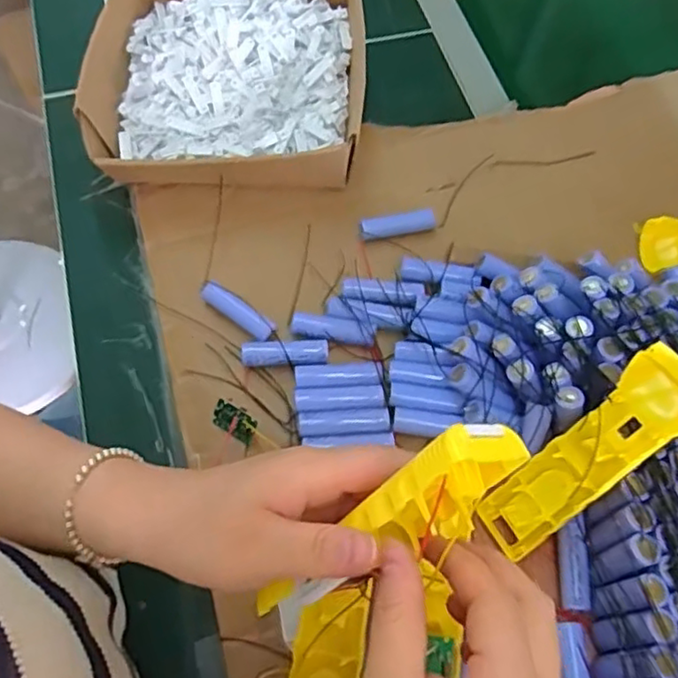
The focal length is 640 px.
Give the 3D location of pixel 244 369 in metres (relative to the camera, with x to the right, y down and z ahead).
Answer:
(-0.073, 0.023, 0.498)

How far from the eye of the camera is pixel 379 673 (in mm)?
241

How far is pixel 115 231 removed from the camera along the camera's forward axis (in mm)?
555

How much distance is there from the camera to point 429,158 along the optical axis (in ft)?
1.913

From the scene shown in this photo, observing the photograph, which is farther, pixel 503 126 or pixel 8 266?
pixel 8 266

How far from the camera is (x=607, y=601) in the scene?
16.35 inches

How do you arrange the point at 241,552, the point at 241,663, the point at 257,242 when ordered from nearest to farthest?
the point at 241,552 → the point at 241,663 → the point at 257,242

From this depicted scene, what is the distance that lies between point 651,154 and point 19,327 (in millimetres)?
1068

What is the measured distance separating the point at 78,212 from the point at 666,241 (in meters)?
0.516

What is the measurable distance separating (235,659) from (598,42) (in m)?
1.324

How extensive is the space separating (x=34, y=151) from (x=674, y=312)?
1.408 m

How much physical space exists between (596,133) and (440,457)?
485 mm

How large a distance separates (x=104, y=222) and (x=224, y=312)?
15.9cm

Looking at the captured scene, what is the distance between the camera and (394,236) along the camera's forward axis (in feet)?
1.799

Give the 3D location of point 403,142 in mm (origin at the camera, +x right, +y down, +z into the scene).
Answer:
(60, -185, 590)

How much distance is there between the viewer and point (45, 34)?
64.1 cm

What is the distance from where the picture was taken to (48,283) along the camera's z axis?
1.203m

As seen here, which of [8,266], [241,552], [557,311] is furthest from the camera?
[8,266]

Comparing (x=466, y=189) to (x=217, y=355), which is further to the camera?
(x=466, y=189)

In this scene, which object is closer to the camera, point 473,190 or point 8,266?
point 473,190

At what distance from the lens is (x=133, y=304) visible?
525mm

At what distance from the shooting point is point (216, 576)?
0.947ft

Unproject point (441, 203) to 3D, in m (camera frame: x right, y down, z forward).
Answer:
(0.093, -0.124, 0.576)
